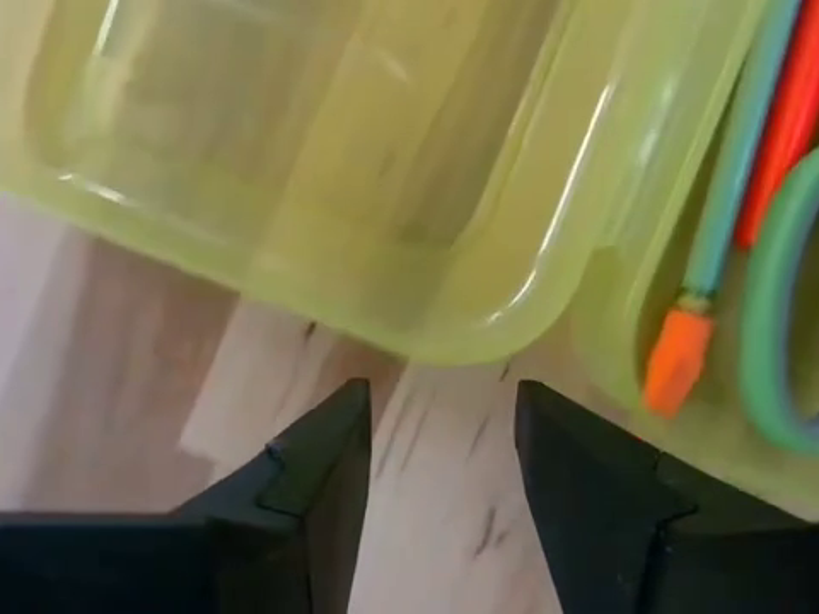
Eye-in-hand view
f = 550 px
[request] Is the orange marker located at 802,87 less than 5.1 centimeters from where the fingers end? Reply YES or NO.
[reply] NO.
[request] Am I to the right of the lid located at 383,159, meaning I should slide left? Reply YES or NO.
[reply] YES.
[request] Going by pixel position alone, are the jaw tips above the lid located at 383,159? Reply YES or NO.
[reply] NO.
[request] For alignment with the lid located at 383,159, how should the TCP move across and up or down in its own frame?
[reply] 1.5 centimeters to the left, 4.4 centimeters up.
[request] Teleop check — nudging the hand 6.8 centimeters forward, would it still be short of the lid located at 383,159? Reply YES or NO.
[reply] NO.
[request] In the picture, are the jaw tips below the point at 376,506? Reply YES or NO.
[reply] NO.
